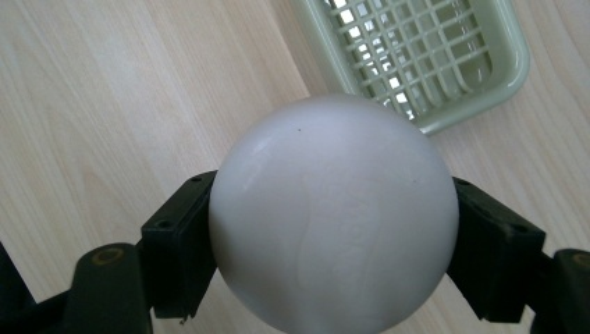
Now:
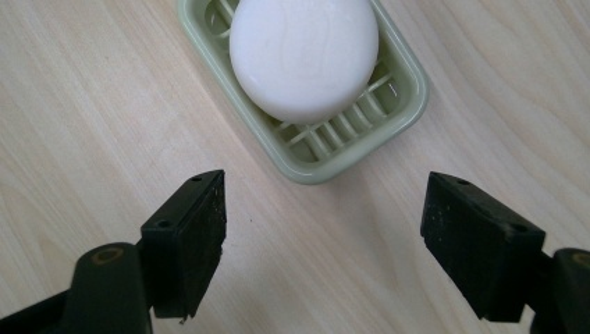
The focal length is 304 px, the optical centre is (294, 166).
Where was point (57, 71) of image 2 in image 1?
out of view
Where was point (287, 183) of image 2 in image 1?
hidden
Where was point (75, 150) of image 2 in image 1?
[133, 82]
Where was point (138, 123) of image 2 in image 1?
[205, 61]
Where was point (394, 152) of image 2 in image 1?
[467, 129]
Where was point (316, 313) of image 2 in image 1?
hidden
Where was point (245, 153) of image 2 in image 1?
hidden
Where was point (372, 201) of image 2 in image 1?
hidden
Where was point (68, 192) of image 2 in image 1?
[120, 125]
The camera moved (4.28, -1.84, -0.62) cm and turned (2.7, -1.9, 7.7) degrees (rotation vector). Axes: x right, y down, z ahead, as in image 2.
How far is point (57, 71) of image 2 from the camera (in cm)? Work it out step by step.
Same point in image 1: out of view, so can't triangulate
Estimated depth ≈ 18.4 cm
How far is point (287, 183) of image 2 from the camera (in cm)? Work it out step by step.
Same point in image 1: hidden, so can't triangulate
Estimated depth ≈ 18.0 cm
